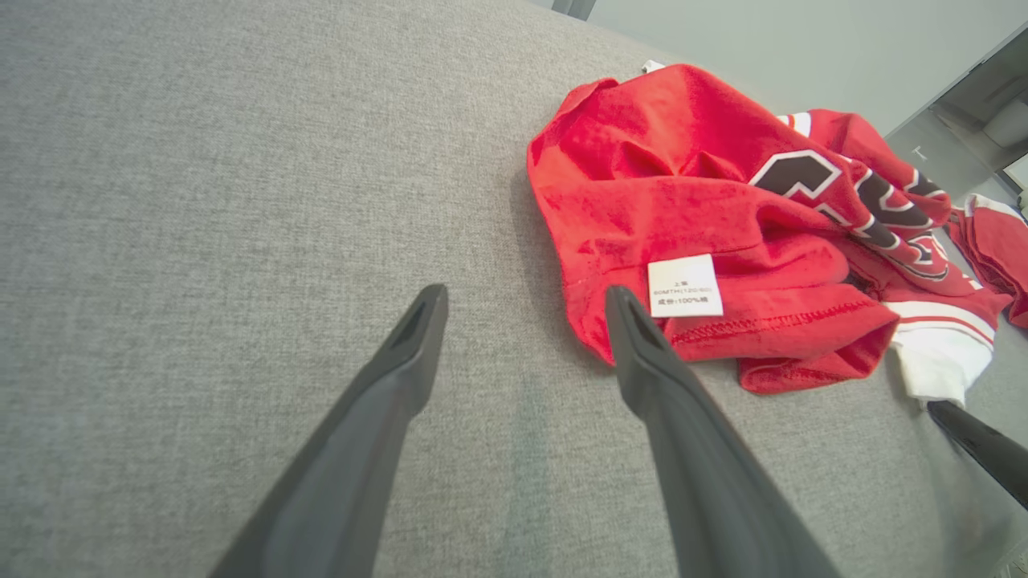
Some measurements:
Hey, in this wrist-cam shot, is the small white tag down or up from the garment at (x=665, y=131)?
down

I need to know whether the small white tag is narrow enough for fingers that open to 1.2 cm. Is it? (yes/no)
no

